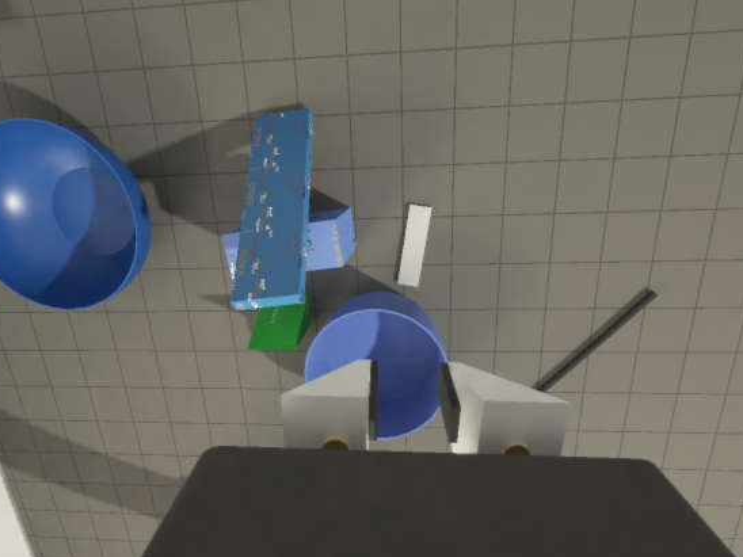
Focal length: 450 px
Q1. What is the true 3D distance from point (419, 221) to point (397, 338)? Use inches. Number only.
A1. 4.2

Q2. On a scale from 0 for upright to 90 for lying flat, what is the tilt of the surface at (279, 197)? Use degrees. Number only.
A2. 43

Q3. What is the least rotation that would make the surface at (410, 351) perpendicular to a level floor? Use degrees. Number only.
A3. 90

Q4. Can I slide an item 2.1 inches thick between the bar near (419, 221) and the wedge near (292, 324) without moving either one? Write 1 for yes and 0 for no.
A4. 1

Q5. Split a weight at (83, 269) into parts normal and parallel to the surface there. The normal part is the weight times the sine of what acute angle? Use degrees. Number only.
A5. 52

